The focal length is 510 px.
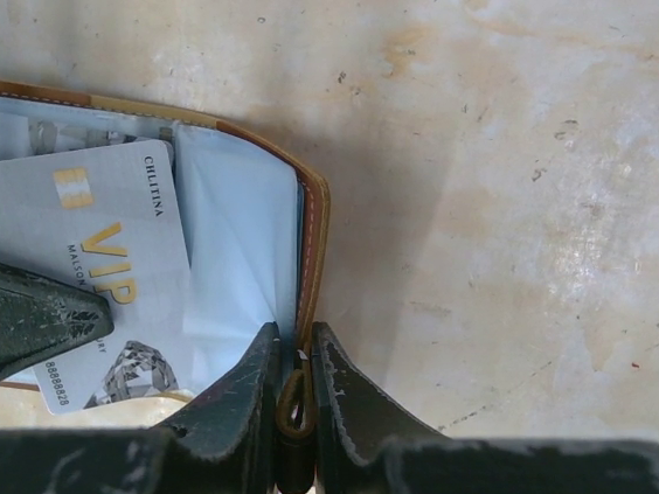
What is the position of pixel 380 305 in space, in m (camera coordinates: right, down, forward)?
(0.016, 0.018, 0.160)

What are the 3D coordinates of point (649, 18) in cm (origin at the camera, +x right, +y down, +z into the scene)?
(7.8, -5.6, 12.7)

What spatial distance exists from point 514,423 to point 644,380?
0.039 meters

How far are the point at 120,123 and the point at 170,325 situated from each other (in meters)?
0.064

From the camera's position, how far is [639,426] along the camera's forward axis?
0.500ft

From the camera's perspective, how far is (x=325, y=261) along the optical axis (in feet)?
0.525

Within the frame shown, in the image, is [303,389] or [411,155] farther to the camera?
[411,155]

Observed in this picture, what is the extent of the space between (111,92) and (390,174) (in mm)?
93

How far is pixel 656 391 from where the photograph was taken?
149 millimetres

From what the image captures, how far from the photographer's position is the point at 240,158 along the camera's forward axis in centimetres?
13.9

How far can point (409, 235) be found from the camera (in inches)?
5.99

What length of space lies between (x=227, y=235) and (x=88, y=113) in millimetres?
55

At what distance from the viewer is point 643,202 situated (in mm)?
137

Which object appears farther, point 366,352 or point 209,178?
point 366,352

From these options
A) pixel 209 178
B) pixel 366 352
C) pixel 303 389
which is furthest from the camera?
pixel 366 352

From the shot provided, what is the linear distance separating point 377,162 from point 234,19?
0.059 metres

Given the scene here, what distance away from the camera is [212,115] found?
0.156 meters

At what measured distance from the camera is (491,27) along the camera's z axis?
0.134m

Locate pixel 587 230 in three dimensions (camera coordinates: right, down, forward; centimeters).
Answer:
(7.1, -0.4, 14.2)

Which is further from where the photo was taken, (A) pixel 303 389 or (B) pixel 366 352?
(B) pixel 366 352

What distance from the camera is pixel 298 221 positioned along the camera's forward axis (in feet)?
0.453

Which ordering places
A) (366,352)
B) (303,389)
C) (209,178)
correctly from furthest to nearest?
(366,352) > (209,178) > (303,389)
